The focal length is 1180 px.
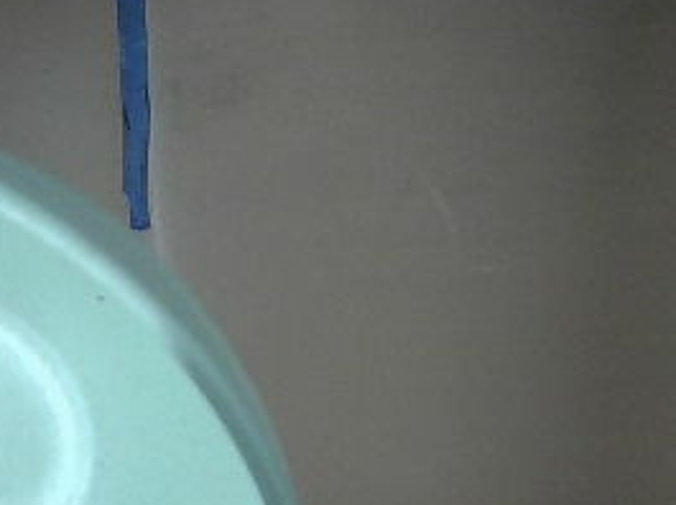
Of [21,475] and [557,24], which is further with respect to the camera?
[557,24]

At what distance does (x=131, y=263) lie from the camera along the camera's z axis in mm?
147

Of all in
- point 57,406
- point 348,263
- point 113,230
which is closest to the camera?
point 113,230

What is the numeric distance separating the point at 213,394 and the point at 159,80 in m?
0.282

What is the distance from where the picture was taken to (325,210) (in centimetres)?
43.4

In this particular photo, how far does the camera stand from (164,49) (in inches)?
16.08

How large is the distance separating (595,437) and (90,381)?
0.324 metres

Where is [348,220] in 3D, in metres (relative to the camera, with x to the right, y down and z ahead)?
(0.004, -0.012, 0.436)

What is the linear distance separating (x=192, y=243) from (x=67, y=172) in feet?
0.174

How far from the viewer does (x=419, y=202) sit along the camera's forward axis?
436mm

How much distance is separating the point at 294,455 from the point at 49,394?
0.285 m

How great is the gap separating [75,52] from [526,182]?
6.66 inches

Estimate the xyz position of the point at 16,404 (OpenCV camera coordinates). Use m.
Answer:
(-0.054, 0.026, 0.197)

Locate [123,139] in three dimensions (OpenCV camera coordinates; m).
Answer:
(-0.077, -0.041, 0.419)

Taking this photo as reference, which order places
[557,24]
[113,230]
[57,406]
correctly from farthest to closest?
[557,24]
[57,406]
[113,230]

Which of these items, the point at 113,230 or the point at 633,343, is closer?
the point at 113,230

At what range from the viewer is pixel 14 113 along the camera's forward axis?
0.413m

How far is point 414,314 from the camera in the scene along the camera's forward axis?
453mm

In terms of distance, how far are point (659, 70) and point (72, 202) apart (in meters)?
0.315

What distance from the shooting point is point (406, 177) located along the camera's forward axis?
17.01 inches

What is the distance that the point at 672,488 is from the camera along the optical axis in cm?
49.0

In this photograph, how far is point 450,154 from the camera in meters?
0.430
